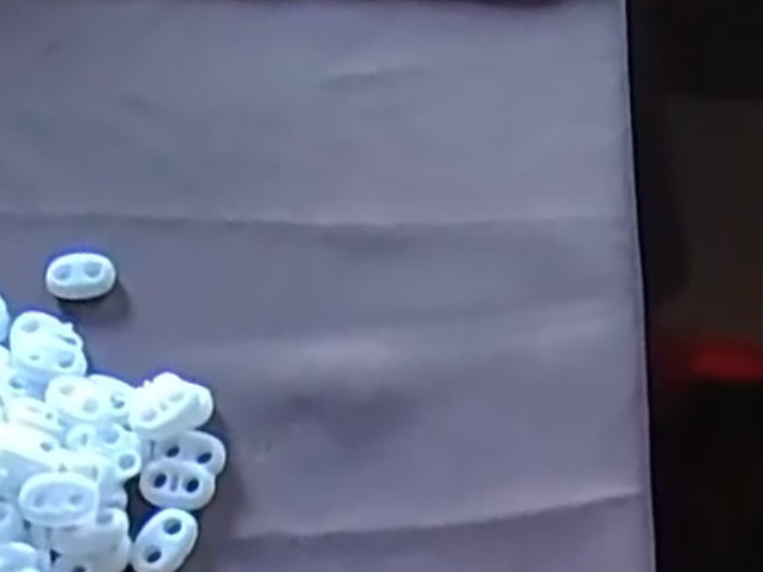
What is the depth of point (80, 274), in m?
0.377
